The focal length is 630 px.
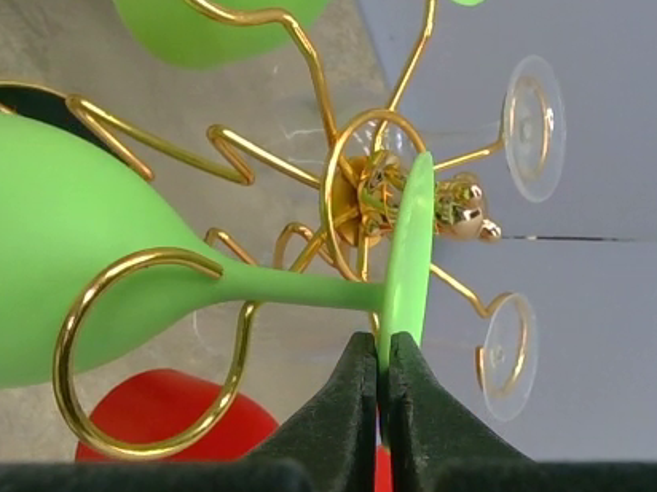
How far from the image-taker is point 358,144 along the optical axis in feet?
0.77

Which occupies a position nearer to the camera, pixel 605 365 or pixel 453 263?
pixel 605 365

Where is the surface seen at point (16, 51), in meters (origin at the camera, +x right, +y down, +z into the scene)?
(-0.198, -0.124, 0.419)

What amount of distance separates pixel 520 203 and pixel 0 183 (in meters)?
0.67

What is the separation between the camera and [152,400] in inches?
11.92

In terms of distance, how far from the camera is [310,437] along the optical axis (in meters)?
0.08

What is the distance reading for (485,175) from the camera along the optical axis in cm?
74.9

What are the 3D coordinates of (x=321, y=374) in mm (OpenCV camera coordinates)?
(-7, 133, 646)

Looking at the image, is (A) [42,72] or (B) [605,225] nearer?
(A) [42,72]

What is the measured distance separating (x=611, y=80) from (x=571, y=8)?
8.0cm

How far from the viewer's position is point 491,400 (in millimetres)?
276

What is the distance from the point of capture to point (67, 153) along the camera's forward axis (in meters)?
0.17

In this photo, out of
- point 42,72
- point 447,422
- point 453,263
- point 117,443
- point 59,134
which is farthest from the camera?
point 453,263

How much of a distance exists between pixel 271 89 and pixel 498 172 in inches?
11.94

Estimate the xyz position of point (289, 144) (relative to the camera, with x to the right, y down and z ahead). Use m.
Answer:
(-0.036, -0.096, 0.602)

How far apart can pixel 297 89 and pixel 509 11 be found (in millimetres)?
223

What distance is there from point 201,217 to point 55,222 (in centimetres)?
37.6

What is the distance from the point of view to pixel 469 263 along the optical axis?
777 millimetres

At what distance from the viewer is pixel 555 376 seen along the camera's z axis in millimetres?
577

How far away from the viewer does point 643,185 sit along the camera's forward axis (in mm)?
643

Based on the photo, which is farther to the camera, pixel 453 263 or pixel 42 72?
pixel 453 263

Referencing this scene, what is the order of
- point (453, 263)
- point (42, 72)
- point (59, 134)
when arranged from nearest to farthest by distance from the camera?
point (59, 134) < point (42, 72) < point (453, 263)
